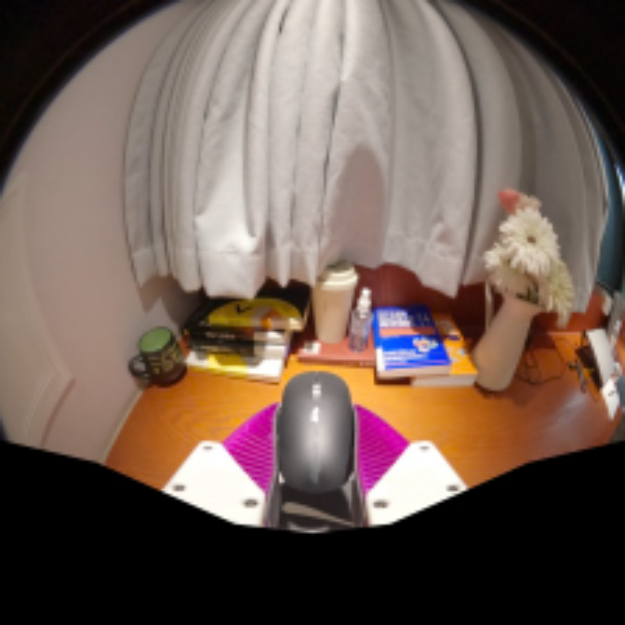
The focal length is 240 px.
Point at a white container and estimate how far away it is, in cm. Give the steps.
Location: (333, 294)
Edge pixels: (314, 297), (350, 305)
Size in pixels = √((350 − 314)² + (305 − 297)²) = 37 px
True size ≈ 7.1 cm
Distance from the camera = focal length × true size ÷ size in pixels = 240 × 7.1 ÷ 37 = 46.1 cm
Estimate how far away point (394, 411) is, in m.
0.399
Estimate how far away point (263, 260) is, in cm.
35.4
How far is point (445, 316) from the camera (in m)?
0.573
